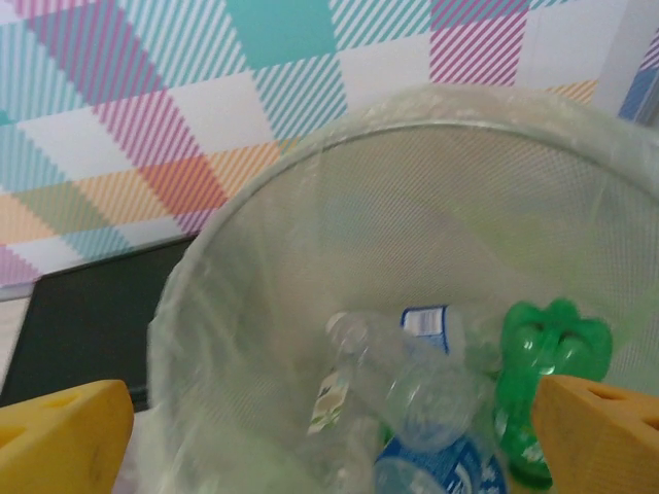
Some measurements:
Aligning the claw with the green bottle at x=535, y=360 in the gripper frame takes 126 mm right and 96 mm down.
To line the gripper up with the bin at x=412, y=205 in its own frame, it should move 64 mm right and 34 mm down.
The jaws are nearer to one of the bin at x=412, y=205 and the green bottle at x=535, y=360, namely the green bottle.
